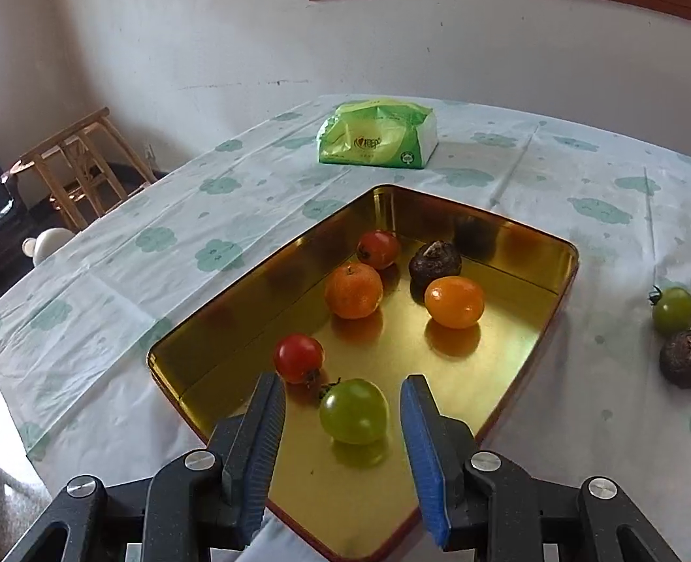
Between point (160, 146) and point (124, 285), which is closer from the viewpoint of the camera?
point (124, 285)

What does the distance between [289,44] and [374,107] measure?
793 millimetres

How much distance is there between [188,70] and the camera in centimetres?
136.3

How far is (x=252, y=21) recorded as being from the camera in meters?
1.053

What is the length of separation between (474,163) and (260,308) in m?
0.319

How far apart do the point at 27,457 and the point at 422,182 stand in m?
0.461

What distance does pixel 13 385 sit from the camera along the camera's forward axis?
0.892 ft

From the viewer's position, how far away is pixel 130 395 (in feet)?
0.836

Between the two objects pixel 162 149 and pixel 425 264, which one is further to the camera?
pixel 162 149

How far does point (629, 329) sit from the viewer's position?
236 millimetres

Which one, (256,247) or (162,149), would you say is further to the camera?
(162,149)

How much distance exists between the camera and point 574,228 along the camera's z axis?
33.1 centimetres

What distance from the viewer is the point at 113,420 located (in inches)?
9.38

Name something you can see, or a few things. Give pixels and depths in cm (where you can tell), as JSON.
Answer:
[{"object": "red tomato", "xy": [298, 358], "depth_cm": 23.5}, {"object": "dark water chestnut", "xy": [435, 264]}, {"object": "green tomato", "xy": [352, 412], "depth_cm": 19.4}, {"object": "green tissue pack", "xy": [377, 134], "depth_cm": 45.0}]

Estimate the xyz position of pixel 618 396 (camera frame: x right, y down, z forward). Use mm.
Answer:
(170, 72, 200)

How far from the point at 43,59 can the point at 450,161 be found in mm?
2927

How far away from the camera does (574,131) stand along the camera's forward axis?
508 mm

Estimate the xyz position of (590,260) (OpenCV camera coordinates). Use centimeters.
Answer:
(20.8, -1.7, 29.7)
